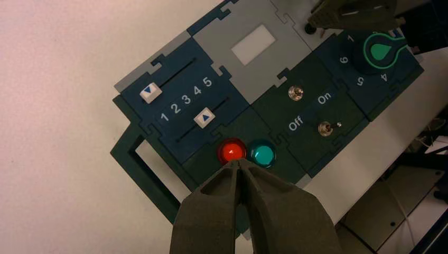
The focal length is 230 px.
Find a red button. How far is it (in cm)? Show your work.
Position in the image: (232, 147)
Edge pixels: (217, 154), (244, 145)
Apparent size = sqrt((244 - 217)^2 + (154 - 145)^2) = 28 px
Physical size ≈ 3.0 cm
Depth = focal length * physical size / apparent size = 230 * 3.0 / 28 = 24.6 cm
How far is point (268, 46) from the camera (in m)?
0.259
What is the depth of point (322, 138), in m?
0.260
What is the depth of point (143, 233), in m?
0.318
